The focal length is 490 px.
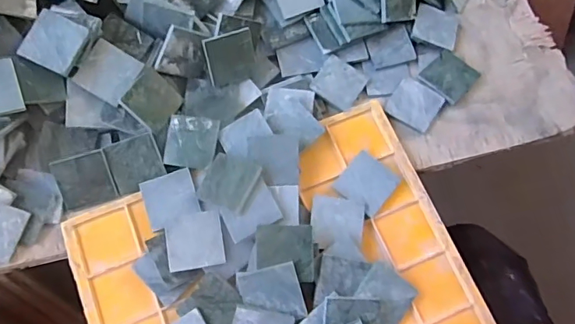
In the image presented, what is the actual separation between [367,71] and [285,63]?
90 mm

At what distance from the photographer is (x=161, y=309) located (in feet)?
1.449

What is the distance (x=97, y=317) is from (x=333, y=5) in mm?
386

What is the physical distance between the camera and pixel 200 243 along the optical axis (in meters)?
0.439

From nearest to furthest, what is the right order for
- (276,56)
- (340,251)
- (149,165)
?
(340,251), (149,165), (276,56)

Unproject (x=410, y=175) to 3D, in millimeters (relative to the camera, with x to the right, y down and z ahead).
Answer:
(120, 13, 479)

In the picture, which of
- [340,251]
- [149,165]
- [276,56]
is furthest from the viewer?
[276,56]

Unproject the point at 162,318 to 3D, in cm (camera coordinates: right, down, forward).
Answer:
(-11.2, 14.0, 44.0)

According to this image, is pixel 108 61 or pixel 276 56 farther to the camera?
pixel 276 56

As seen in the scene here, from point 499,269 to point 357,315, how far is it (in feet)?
0.541

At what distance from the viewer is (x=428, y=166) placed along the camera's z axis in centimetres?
49.1

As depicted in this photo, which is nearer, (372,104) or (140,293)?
(140,293)

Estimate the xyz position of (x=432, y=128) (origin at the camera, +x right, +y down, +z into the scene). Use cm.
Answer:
(14.9, -3.5, 50.4)

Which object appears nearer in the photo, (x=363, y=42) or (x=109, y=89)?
(x=109, y=89)

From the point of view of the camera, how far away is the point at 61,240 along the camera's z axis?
0.473 metres

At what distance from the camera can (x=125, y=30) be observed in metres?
0.485

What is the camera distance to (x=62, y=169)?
468 mm

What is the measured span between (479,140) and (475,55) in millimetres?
108

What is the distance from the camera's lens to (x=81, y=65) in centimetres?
46.4

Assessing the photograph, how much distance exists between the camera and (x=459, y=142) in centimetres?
49.6

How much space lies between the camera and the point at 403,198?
475 mm

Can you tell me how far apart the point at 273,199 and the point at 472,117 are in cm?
22.8

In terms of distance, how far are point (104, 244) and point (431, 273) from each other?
307mm
